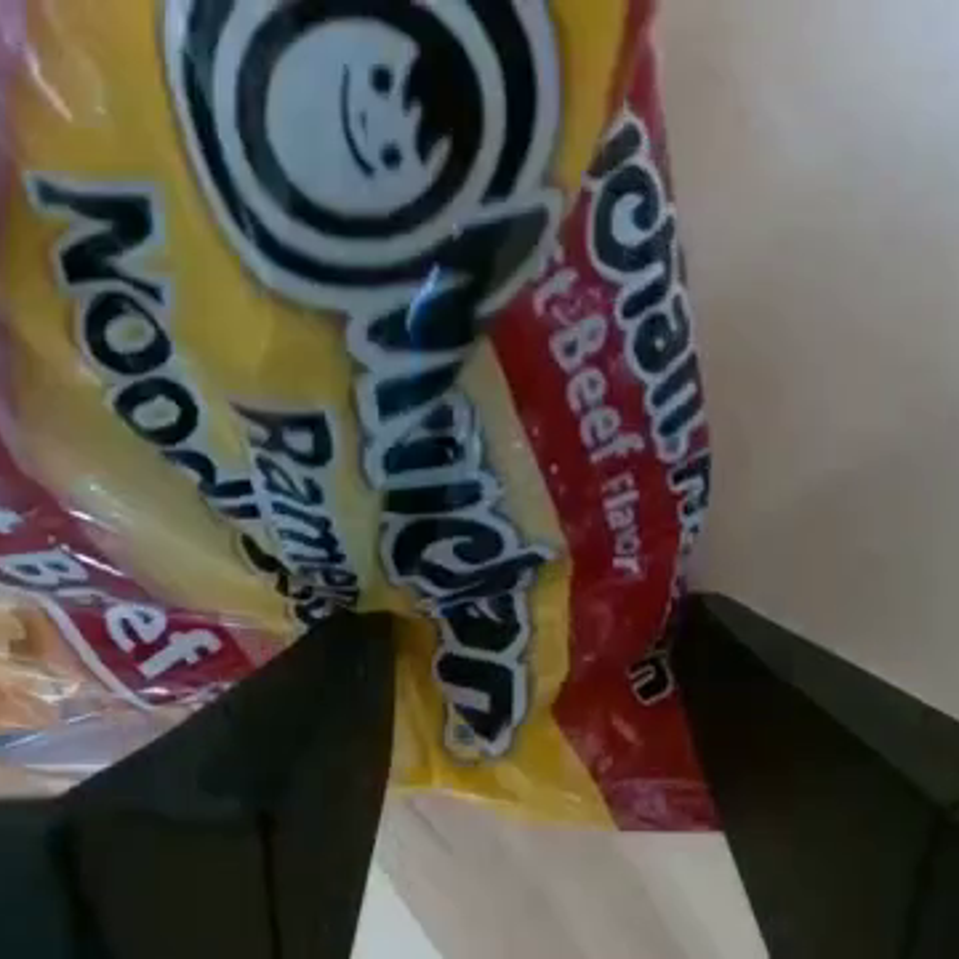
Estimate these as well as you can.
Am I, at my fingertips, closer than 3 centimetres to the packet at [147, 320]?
no

